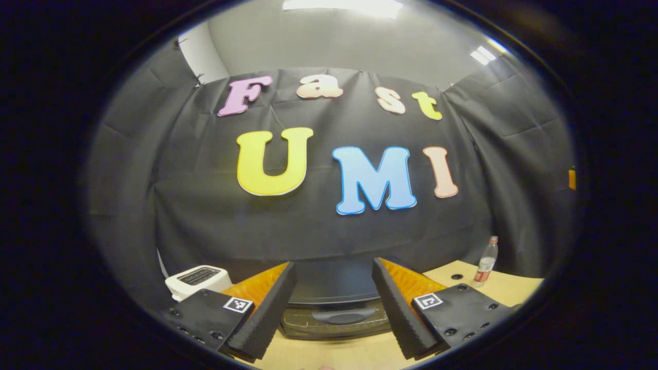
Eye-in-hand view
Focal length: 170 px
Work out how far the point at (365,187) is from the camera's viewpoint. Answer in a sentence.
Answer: I'd estimate 66.7 centimetres.
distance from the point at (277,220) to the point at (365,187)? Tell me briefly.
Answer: About 38.4 centimetres, straight-line.
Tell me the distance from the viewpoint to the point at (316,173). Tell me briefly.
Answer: Approximately 66.4 centimetres.
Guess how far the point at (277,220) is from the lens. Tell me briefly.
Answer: Roughly 60.2 centimetres.
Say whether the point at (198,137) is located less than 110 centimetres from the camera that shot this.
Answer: yep
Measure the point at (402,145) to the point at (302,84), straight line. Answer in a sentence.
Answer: That's roughly 71.8 centimetres.
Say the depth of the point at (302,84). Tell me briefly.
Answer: 80.7 centimetres or so.
